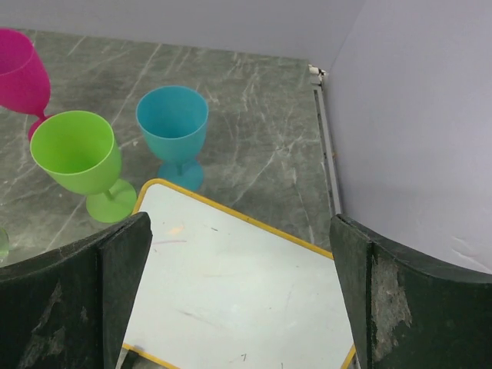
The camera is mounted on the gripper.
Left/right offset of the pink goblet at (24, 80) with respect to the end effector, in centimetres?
Left: 27.9 centimetres.
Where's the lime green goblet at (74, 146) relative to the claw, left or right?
Left.
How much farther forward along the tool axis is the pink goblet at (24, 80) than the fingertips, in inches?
9.8 inches.
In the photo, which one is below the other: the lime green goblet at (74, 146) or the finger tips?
The finger tips.
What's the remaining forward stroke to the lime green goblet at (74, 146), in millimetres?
186 millimetres.
